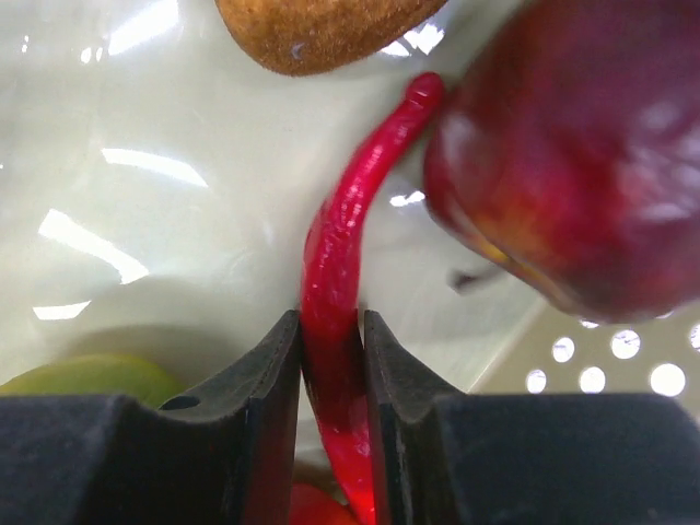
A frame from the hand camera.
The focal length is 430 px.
the spot at (311, 119) range from camera: 12.5 centimetres
distance camera to the spot at (225, 330): 15.2 centimetres
est. distance the spot at (311, 119) to the spot at (305, 322): 6.0 centimetres
